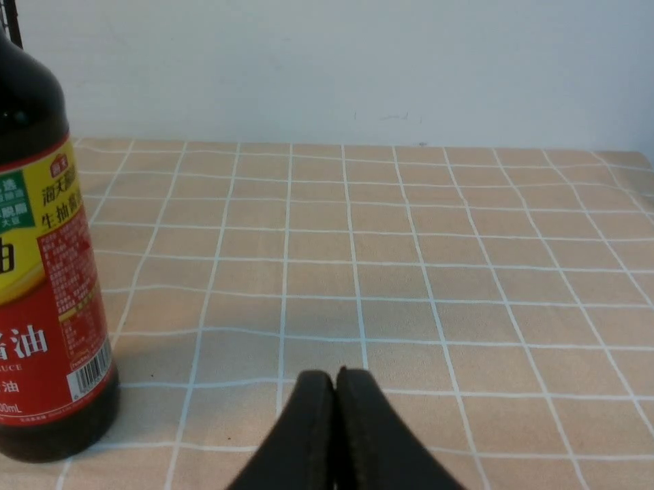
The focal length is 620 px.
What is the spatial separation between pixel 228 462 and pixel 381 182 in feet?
1.021

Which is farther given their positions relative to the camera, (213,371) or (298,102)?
(298,102)

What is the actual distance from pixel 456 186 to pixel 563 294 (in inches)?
6.19

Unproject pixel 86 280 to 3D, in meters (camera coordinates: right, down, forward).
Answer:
(-0.106, 0.016, 0.270)

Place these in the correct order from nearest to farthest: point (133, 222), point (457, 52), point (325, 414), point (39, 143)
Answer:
point (325, 414) < point (39, 143) < point (133, 222) < point (457, 52)

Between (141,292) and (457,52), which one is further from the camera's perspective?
(457,52)

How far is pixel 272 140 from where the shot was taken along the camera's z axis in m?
0.614

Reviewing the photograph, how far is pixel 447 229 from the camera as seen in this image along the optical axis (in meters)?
0.480

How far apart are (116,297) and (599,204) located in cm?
39.0

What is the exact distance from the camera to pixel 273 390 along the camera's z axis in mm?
332

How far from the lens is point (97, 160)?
55.8 centimetres

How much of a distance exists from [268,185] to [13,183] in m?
0.316

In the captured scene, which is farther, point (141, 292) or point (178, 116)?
point (178, 116)

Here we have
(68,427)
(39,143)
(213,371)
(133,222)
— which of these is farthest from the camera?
(133,222)

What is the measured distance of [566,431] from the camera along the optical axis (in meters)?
0.316

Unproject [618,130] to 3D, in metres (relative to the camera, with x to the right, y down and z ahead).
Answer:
(0.285, -0.112, 0.615)

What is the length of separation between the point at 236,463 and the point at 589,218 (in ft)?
1.151

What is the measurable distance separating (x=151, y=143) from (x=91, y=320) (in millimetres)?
349

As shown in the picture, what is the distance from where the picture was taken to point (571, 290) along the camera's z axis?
0.418m

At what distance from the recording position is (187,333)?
368 mm

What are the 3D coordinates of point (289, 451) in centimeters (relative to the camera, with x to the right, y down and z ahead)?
(-0.5, 2.8, 8.4)

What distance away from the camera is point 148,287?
0.405 meters

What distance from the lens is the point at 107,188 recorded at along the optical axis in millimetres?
516
